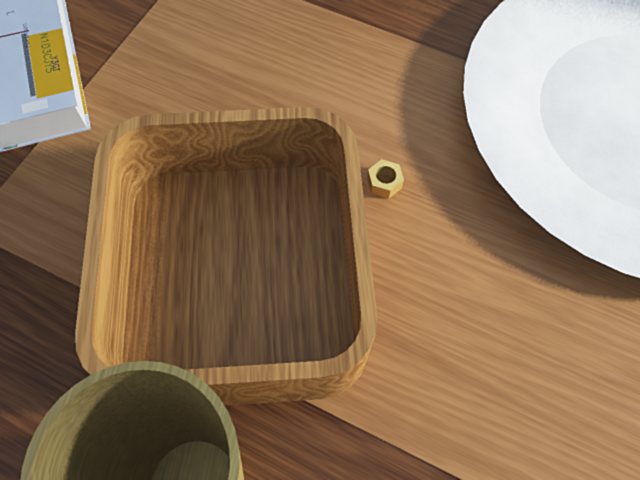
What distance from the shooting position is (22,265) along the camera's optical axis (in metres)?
0.34

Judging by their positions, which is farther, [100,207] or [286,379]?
[100,207]

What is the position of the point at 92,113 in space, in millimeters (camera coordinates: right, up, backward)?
(-147, 82, -383)

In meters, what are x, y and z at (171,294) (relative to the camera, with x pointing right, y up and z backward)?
(-0.082, -0.030, -0.328)

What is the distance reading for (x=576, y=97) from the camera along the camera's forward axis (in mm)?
389

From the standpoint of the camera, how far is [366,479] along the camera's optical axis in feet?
0.96

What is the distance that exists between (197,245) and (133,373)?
14.5cm

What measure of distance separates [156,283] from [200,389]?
0.14 m

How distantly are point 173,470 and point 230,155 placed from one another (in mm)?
174

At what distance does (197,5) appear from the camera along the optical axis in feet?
1.40

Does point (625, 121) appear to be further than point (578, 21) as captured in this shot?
No

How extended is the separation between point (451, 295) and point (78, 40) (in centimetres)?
30.6

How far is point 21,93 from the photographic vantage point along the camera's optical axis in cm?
35.9

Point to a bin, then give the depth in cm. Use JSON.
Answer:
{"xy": [230, 253], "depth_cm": 33.9}

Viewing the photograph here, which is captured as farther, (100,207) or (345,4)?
(345,4)

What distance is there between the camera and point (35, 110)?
0.35 metres

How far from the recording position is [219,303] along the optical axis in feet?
1.07

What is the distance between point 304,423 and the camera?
30.3 centimetres
